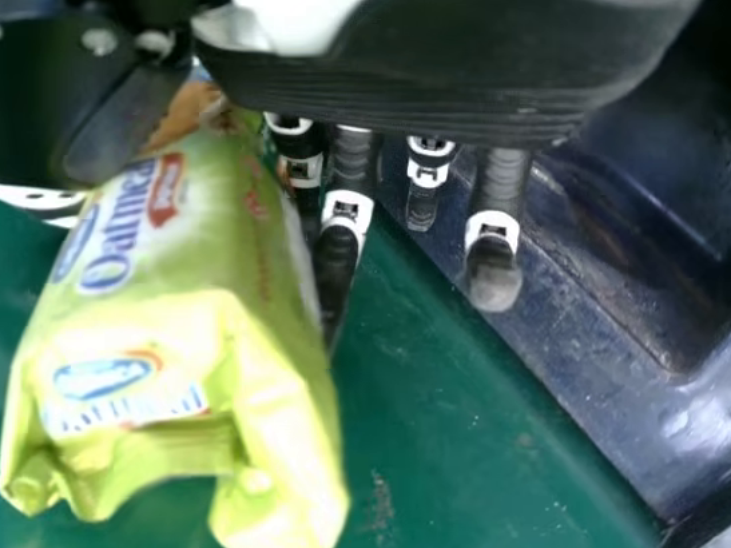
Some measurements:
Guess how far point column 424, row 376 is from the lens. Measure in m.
0.175 m.
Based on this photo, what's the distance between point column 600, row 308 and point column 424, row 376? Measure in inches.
2.8 in.
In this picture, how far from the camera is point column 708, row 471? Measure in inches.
5.4 in.
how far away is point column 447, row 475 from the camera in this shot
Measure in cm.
14.3 cm.
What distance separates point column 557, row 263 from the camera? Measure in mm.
184 mm.
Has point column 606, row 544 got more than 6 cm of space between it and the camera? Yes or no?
Yes.
